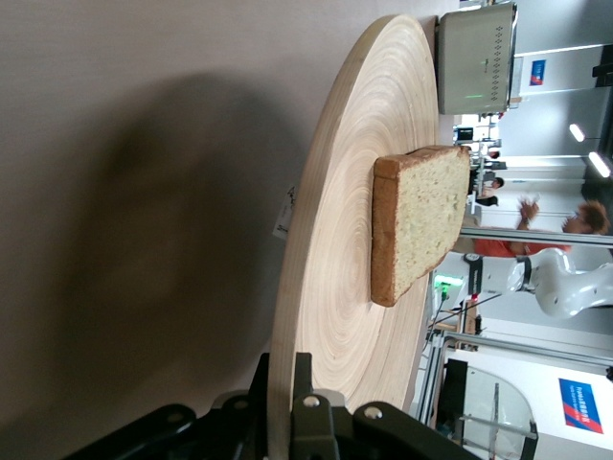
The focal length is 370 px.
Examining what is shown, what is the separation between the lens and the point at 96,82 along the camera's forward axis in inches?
5.65

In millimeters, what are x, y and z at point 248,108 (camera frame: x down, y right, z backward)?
(-80, -39, -237)

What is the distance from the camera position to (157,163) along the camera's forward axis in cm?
17.3

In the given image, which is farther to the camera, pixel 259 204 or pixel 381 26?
pixel 259 204

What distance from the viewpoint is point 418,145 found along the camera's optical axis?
0.974 ft

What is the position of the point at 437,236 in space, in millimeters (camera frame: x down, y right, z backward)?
(2, 109, -316)

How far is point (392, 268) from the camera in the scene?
271 mm

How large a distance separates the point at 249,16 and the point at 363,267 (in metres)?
0.181

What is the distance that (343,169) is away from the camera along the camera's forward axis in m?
0.209

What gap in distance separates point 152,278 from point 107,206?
0.041 m

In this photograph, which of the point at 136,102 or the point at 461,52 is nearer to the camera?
the point at 136,102

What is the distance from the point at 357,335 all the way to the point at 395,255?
0.065 meters

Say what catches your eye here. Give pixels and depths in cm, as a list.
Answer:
- bread (421, 219): 28.6 cm
- plate (326, 230): 20.0 cm
- toaster (475, 58): 89.4 cm

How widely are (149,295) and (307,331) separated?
0.078 metres

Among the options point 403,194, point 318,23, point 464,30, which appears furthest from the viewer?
point 464,30

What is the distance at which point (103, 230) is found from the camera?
0.496 feet

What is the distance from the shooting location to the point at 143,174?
16.6cm

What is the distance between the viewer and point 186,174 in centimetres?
19.1
